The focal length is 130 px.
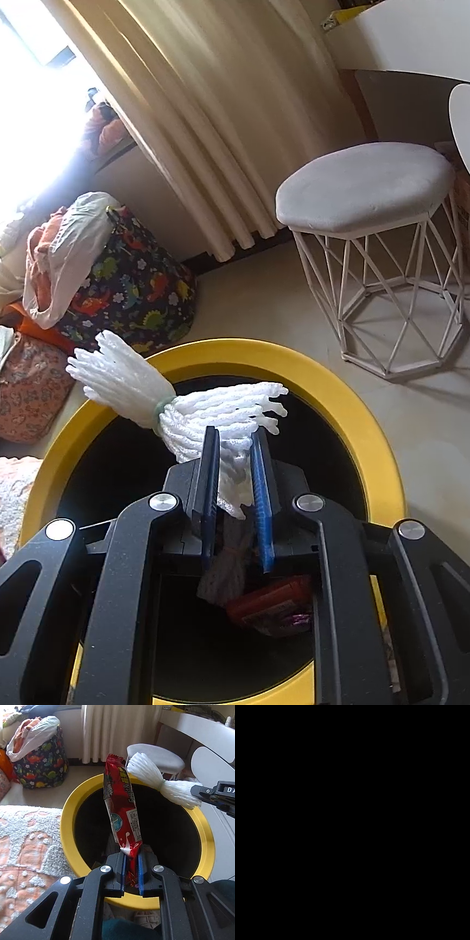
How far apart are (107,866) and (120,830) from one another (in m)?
0.03

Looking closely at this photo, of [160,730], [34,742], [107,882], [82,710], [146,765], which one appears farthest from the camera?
[160,730]

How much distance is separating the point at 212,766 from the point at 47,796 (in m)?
1.14

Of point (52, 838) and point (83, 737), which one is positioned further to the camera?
point (83, 737)

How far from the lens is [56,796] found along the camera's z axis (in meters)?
0.97

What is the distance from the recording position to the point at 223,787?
0.10 m

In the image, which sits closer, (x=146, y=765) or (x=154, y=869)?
(x=154, y=869)

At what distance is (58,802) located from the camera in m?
0.93

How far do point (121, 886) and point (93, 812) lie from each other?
186mm

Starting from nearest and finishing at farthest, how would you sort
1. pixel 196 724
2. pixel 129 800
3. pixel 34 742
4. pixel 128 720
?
pixel 129 800 < pixel 196 724 < pixel 34 742 < pixel 128 720

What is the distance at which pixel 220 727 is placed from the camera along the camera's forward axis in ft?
0.93

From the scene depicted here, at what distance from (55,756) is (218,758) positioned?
1.07m

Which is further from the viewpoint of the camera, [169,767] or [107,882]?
[169,767]

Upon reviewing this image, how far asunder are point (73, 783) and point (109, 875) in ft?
3.73

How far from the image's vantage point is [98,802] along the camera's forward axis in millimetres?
248

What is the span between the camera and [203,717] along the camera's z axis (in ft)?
1.95

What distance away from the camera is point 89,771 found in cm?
120.6

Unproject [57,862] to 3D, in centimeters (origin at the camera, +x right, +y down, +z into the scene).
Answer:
(-9.4, 6.3, 17.9)

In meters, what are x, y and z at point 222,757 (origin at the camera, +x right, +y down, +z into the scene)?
(0.408, -0.249, 0.326)

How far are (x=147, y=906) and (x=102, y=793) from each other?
210mm

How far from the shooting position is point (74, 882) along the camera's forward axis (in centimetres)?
7.6

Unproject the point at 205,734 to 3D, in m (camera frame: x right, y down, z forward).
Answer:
(0.405, -0.410, 0.389)

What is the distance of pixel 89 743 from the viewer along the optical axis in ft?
3.07
